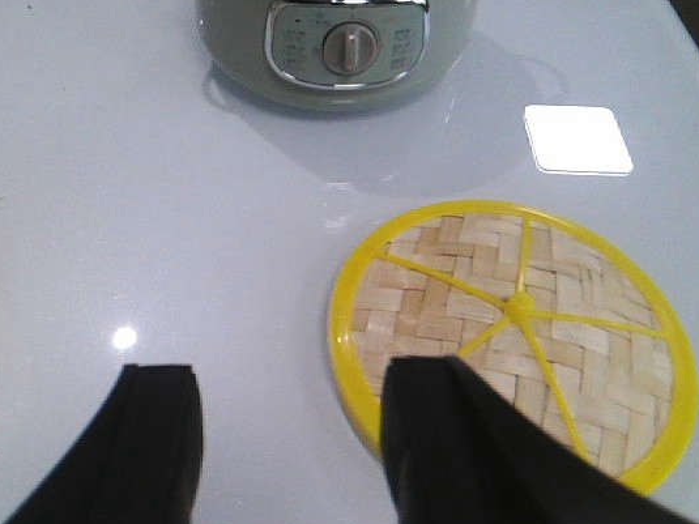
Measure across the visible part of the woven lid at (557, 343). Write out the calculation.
True size: about 21.8 cm
Opposite edges: (330, 308), (693, 365)
Size in pixels = sqrt((693 - 330)^2 + (365 - 308)^2) = 367 px
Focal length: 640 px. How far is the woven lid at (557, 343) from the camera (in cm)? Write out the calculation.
Depth = focal length * true size / size in pixels = 640 * 21.8 / 367 = 38.0 cm
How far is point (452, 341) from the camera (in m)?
0.38
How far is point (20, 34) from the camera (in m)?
0.63
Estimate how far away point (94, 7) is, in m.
0.66
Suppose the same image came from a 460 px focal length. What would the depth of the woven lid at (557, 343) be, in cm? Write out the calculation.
Depth = focal length * true size / size in pixels = 460 * 21.8 / 367 = 27.3 cm
